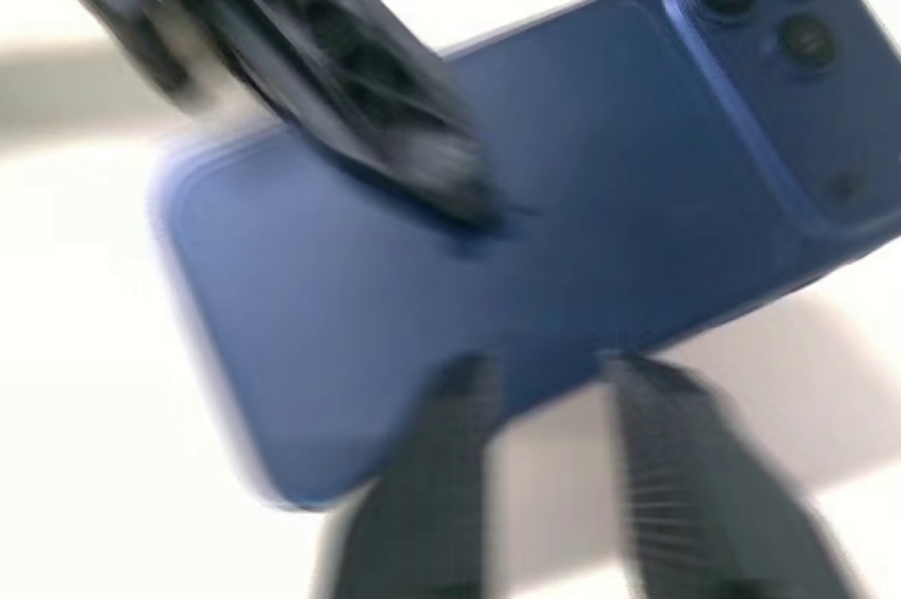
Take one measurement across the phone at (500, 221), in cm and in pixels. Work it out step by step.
Real size ≈ 14.1 cm
Opposite edges: (213, 354), (889, 43)
Apparent size = √((889 - 213)² + (354 - 43)²) = 744 px
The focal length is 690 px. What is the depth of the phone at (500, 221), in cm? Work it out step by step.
Distance from the camera = focal length × real size / apparent size = 690 × 14.1 / 744 = 13.1 cm
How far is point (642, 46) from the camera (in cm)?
13.1
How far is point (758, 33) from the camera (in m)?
0.13
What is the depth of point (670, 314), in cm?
11.6
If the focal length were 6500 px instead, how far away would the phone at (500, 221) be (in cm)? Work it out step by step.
Distance from the camera = focal length × real size / apparent size = 6500 × 14.1 / 744 = 123.2 cm
